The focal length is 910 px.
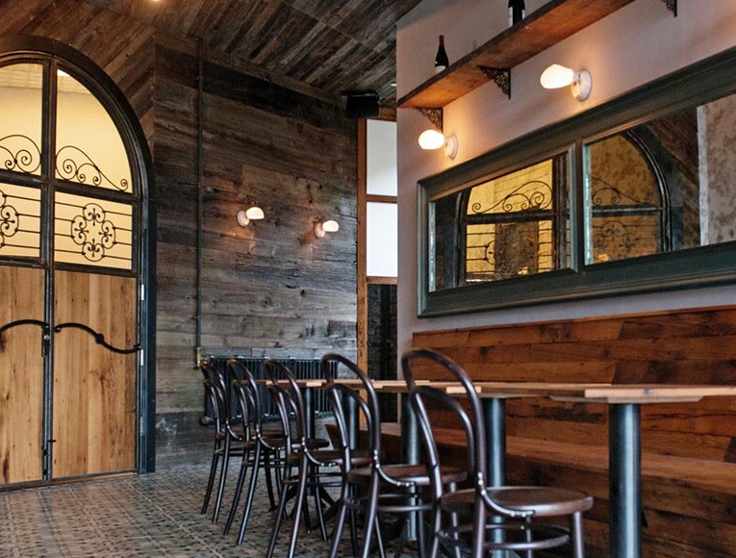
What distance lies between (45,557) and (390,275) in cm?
645

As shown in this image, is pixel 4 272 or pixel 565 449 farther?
pixel 4 272

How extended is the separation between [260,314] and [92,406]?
2.00m

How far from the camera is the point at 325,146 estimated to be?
983 centimetres

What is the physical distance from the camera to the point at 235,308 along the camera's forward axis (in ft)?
28.6

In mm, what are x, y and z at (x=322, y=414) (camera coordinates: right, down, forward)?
(-464, 1387, 9369)

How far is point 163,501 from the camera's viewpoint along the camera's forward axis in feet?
20.2

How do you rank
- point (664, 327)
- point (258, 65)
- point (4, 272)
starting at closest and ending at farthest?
point (664, 327) → point (4, 272) → point (258, 65)

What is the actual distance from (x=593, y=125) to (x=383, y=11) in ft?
8.56

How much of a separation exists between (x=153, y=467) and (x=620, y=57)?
533 centimetres

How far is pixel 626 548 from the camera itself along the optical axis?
9.34 feet

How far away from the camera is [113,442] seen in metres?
7.68

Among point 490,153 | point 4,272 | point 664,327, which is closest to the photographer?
point 664,327

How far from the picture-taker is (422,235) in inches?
252

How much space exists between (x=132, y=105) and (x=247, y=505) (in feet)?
14.6

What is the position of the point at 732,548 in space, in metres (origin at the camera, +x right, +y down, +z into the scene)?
(1.15, 0.85, 2.88)

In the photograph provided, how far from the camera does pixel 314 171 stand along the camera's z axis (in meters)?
9.66

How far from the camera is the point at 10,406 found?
6980 millimetres

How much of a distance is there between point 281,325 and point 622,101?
5361mm

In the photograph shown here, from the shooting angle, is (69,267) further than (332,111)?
No

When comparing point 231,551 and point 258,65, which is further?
point 258,65

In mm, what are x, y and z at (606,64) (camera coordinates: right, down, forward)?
(1206, -1082, 4607)

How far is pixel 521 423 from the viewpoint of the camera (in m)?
4.94
